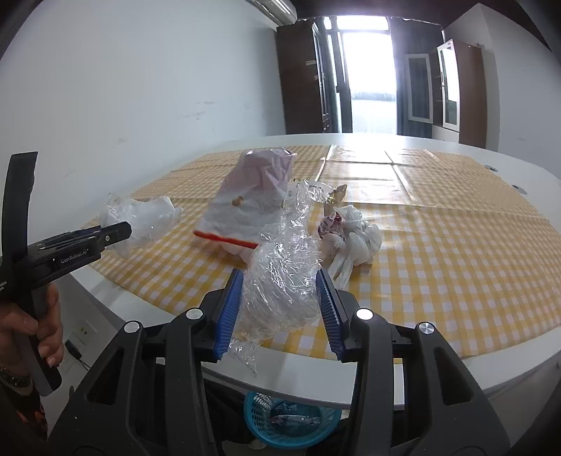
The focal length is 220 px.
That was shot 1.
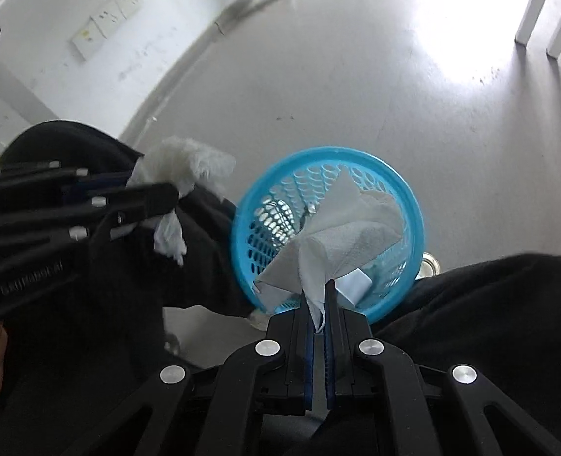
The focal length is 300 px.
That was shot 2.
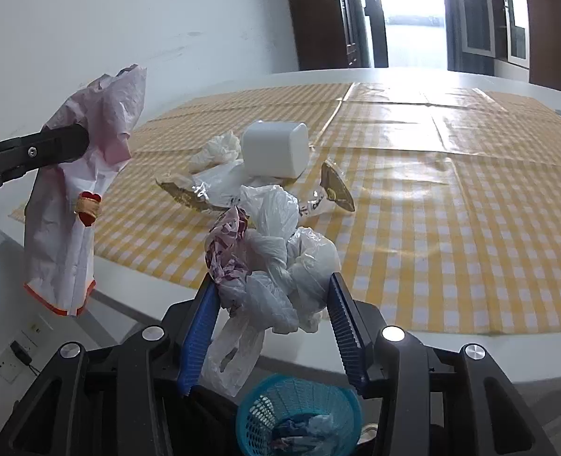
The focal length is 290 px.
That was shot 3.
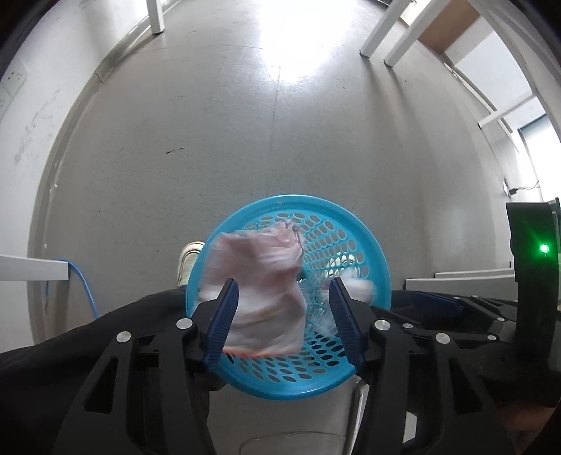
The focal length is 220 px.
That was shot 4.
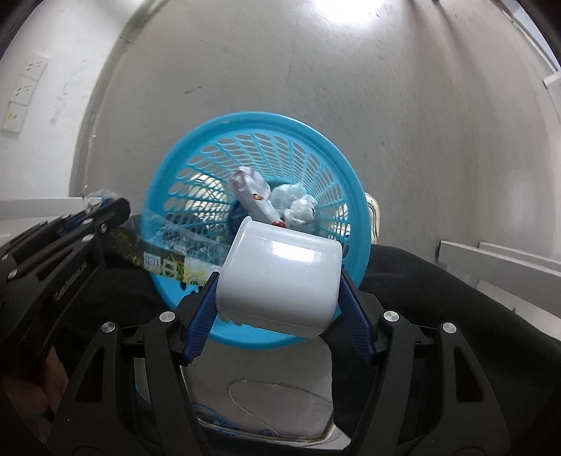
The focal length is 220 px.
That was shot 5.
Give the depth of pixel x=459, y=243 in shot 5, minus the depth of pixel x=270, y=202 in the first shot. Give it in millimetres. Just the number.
164
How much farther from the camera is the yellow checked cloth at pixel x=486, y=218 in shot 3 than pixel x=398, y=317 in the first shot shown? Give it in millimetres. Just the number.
64
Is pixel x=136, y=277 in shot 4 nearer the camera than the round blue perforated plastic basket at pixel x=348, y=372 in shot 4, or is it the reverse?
round blue perforated plastic basket at pixel x=348, y=372 in shot 4
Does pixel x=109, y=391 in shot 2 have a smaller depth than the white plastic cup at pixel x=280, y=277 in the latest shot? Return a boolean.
False
